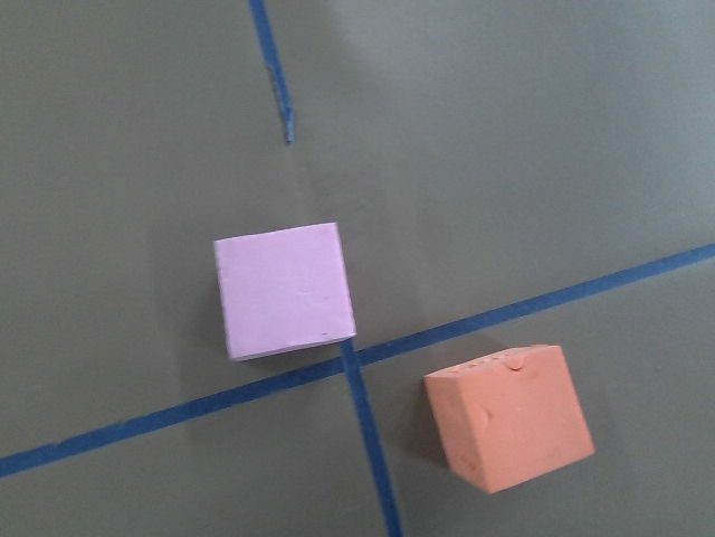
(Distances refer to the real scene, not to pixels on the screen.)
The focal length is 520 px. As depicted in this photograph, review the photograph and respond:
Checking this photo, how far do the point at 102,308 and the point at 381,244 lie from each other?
0.153 meters

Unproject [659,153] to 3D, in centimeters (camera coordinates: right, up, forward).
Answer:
(20.7, 8.0, 35.4)

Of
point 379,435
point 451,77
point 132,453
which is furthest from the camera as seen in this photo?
point 451,77

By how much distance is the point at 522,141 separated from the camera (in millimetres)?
330

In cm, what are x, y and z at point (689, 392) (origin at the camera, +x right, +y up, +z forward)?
(21.0, -7.7, 32.6)

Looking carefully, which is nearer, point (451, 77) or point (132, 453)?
point (132, 453)

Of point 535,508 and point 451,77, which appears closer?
point 535,508

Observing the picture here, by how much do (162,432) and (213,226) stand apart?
110 mm

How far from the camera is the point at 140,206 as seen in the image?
0.280 meters

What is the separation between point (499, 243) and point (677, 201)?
0.456ft

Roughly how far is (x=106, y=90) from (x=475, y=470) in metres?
0.280

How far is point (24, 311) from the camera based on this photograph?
26.0 cm

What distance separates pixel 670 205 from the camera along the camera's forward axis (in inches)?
13.70

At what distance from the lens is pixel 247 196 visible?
29.1 cm

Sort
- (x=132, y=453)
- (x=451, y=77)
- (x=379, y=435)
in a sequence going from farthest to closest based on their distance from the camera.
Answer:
(x=451, y=77), (x=379, y=435), (x=132, y=453)

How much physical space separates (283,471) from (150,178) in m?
0.172

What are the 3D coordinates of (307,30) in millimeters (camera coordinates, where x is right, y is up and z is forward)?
(-31, 150, 326)

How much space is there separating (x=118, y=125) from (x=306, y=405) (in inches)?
7.25

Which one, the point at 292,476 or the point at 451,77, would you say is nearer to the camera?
the point at 292,476

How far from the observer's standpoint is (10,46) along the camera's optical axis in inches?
11.04

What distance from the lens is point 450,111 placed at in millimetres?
323

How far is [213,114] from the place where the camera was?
29.7 cm

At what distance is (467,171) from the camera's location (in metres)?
0.316
